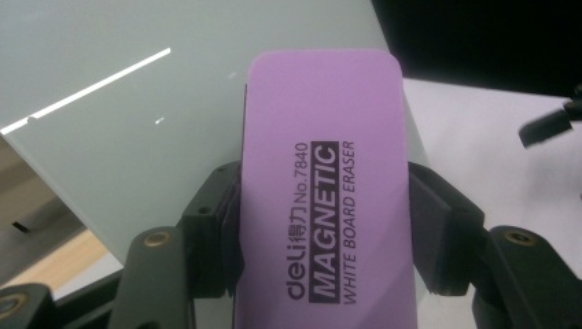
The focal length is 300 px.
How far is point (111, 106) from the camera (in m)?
0.130
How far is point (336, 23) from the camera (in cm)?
21.1
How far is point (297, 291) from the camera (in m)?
0.081
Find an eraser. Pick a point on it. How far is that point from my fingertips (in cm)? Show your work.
Where the fingertips would meet: at (316, 184), depth ≈ 11.4 cm
Eraser: at (328, 277), depth ≈ 8.2 cm
Ahead = object depth - fingertip depth = 8.2 - 11.4 = -3.2 cm
Right of the fingertips ≈ 0.1 cm
Down from the fingertips ≈ 2.4 cm
Total distance = √(ahead² + right² + down²) = √((-3.2)² + 0.1² + 2.4²) = 4.0 cm
